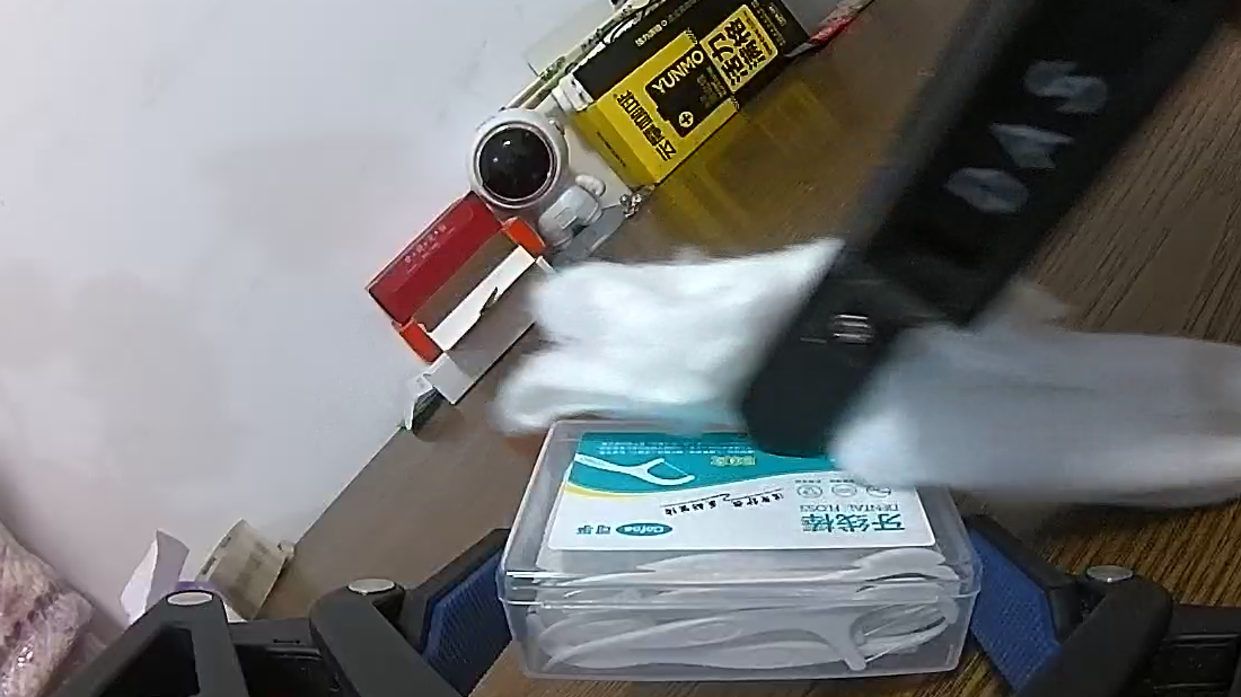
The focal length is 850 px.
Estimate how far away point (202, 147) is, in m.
0.492
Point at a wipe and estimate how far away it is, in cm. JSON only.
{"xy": [1017, 406], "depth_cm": 13.6}
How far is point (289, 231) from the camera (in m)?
0.528
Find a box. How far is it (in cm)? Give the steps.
Location: (660, 554)
Opposite edges: (506, 547), (976, 560)
Apparent size = sqrt((976 - 506)**2 + (560 - 547)**2) = 470 px
Physical size ~ 7.2 cm
Depth = focal length * physical size / apparent size = 850 * 7.2 / 470 = 13.0 cm
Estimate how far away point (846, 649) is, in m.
0.125
